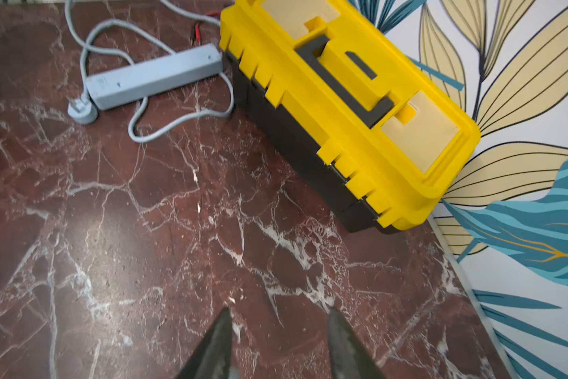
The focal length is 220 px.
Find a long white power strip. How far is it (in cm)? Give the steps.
Pixel: (115, 87)
Edges: (79, 63), (231, 111)
Span in the image = sqrt((231 - 79)^2 + (111 - 63)^2) = 159 px
Real span: about 27.9 cm
Depth = focal length * real span / span in the image = 220 * 27.9 / 159 = 38.6 cm
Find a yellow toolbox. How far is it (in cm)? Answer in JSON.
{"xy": [361, 123], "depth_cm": 24.6}
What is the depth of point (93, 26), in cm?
43.3
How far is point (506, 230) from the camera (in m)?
0.358
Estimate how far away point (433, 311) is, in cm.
38.0
